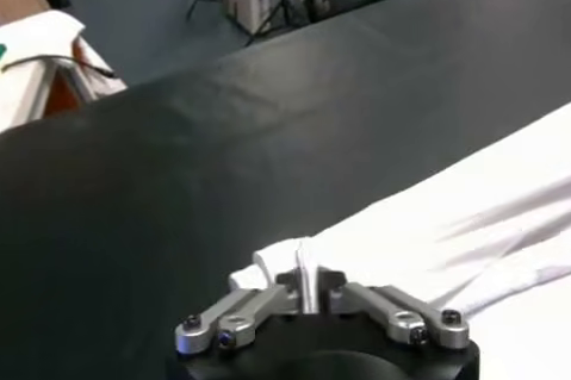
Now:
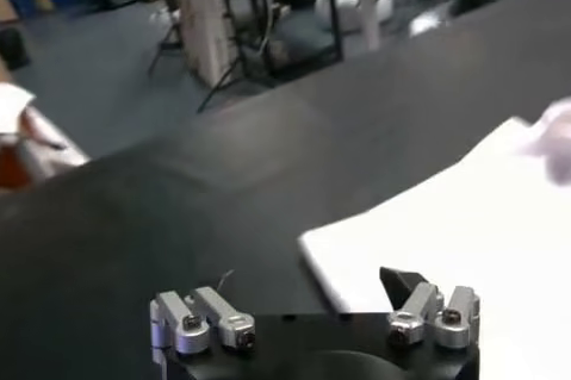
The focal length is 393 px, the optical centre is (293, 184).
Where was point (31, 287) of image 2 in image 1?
[106, 190]
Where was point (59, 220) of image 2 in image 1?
[127, 132]
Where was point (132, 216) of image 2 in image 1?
[201, 129]
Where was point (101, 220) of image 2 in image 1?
[170, 133]
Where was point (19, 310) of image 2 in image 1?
[97, 209]
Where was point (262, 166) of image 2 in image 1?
[334, 86]
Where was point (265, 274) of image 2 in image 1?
[345, 186]
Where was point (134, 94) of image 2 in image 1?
[172, 39]
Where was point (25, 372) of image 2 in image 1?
[109, 262]
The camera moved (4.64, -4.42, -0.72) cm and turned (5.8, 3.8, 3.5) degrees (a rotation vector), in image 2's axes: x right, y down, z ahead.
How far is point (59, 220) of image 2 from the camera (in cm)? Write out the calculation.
Match in image 1: (127, 132)
Lens distortion: small
With the camera's turn undone = (127, 132) rotated by (-5.8, -3.8, -3.5) degrees = (95, 182)
Shift in y = 182 - 220 = -38 px
Pixels from centre = 182 - 184 = -2 px
Depth = (focal length * move down - pixels from centre * move ahead) / shift = (393 * (-4.42) - (-2) * (-0.72)) / (-38) = (-1737.06 - 1.44) / (-38) = -1738.5 / (-38) = 45.8 cm
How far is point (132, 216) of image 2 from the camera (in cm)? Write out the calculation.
Match in image 1: (201, 129)
Lens distortion: small
With the camera's turn undone = (201, 129) rotated by (-5.8, -3.8, -3.5) degrees = (172, 175)
Shift in y = 175 - 216 = -41 px
Pixels from centre = 175 - 184 = -9 px
Depth = (focal length * move down - pixels from centre * move ahead) / shift = (393 * (-4.42) - (-9) * (-0.72)) / (-41) = (-1737.06 - 6.48) / (-41) = -1743.54 / (-41) = 42.5 cm
